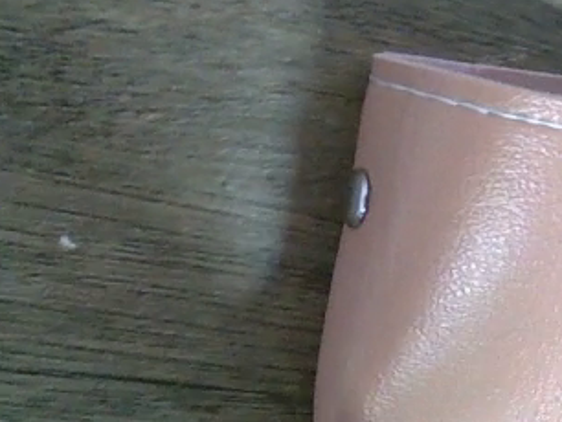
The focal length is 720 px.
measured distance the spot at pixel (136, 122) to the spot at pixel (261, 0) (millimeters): 19
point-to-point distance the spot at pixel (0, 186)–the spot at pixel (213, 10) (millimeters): 29
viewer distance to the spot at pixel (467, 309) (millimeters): 80
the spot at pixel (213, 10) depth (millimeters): 81
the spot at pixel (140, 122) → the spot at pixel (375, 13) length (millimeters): 30
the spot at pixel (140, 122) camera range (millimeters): 81
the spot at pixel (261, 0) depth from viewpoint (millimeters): 82
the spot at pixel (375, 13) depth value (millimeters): 86
